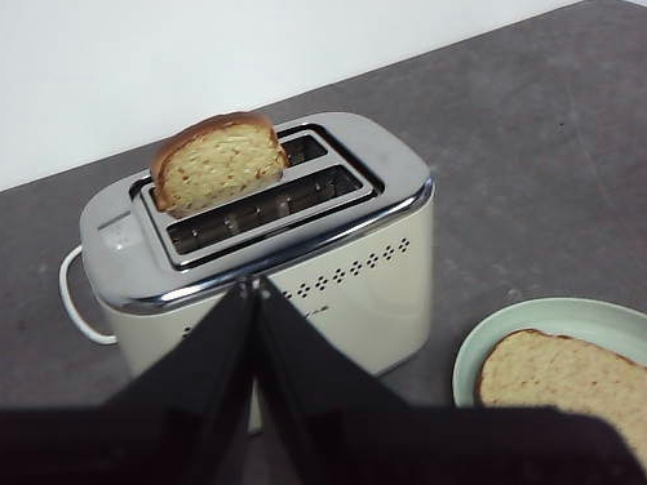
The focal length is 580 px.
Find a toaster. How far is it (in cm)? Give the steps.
Location: (348, 267)
Opposite edges: (77, 245), (431, 243)
Size in the image = √((431 − 77)² + (245 − 243)²) = 354 px
Actual size ≈ 25.6 cm
Distance = focal length × actual size / size in the image = 580 × 25.6 / 354 = 41.9 cm
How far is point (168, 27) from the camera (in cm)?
80.3
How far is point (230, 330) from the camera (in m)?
0.102
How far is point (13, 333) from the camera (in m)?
0.605
